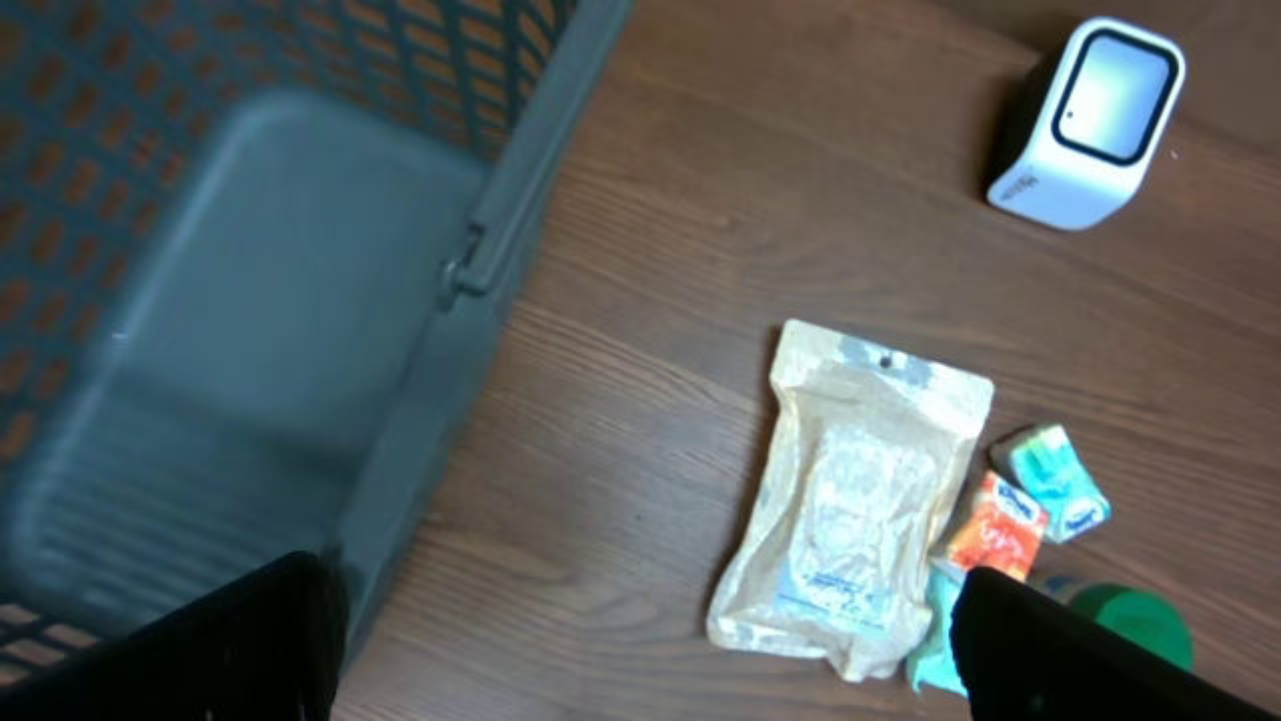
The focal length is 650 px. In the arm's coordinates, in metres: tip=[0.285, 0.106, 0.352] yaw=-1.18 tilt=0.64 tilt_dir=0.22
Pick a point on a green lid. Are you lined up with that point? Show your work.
Green lid: at (1135, 613)
Spot straight below the gripper: (573, 497)
Gap right in the image ~ 0.342 m
Gap up in the image ~ -0.065 m
Image right, in the arm's axes = (cos(yaw), sin(yaw)) = (cos(-1.18), sin(-1.18)) = (0.381, -0.925)
Image up, in the arm's axes = (-sin(yaw), cos(yaw)) = (0.925, 0.381)
Move = gap right * image right + gap up * image up = 0.342 * (0.381, -0.925) + (-0.065) * (0.925, 0.381) = (0.070, -0.341) m
New position = tip + move = (0.285, 0.106) + (0.070, -0.341) = (0.355, -0.235) m
Length of the move = sqrt(0.070**2 + (-0.341)**2) = 0.348 m
Lined up (within 0.02 m)? 0.348 >= 0.02, so no
